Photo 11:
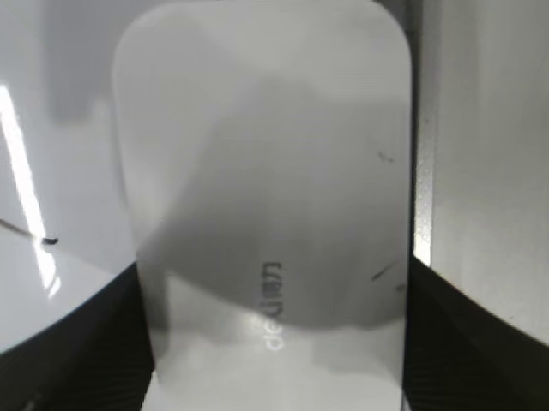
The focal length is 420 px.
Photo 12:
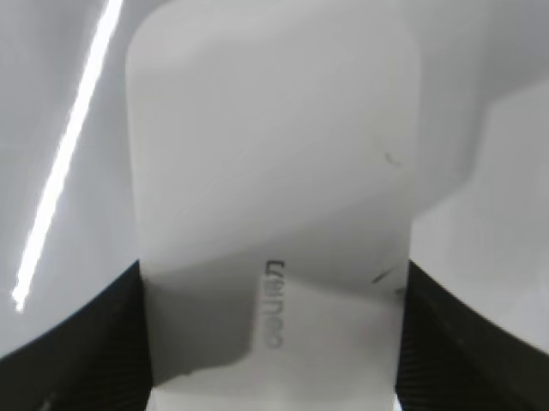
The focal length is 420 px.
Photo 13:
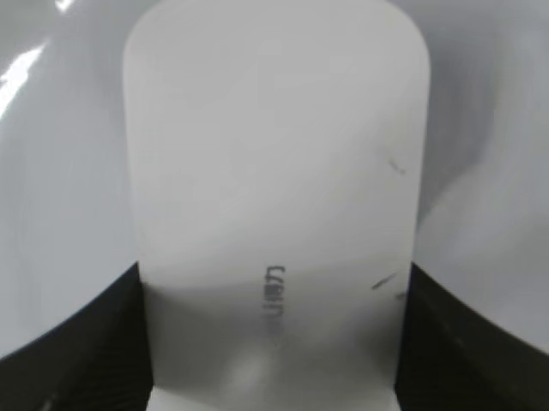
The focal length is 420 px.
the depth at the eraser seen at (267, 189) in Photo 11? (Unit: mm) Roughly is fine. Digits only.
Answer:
90
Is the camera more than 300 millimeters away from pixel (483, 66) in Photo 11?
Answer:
Nope
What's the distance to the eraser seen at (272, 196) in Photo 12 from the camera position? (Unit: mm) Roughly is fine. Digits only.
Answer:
89
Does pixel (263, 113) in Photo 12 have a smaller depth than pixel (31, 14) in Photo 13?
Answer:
Yep
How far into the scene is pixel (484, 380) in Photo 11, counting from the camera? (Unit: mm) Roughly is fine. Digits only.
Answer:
69
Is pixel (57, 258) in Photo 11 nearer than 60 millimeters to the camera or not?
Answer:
Nope
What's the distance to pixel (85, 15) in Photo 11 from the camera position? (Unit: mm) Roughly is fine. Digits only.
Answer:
110
